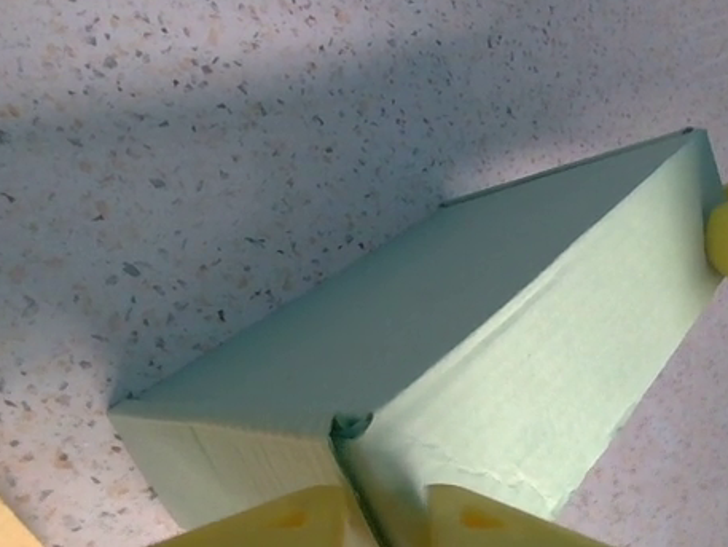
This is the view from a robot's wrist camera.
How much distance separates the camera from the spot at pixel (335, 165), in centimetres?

Somewhere near 22.0 centimetres.

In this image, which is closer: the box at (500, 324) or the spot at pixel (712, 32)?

the box at (500, 324)

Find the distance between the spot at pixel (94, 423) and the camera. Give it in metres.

It's about 0.160 metres away.

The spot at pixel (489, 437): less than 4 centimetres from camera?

No.

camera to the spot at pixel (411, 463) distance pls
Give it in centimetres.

Approximately 9.1 centimetres.

